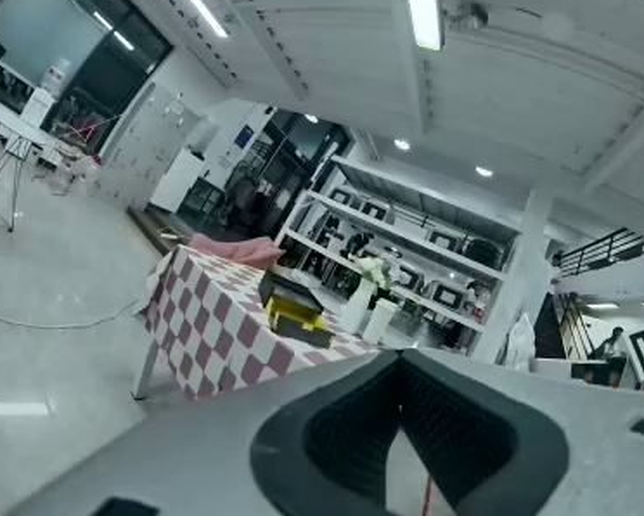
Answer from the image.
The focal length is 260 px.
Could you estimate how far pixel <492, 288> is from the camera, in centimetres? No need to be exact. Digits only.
203

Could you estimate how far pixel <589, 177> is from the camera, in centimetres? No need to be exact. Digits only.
162

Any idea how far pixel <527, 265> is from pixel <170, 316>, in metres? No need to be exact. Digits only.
2.56

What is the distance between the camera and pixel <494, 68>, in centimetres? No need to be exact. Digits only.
146

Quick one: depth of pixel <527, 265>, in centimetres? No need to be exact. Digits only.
188

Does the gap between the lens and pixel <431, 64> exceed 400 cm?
no

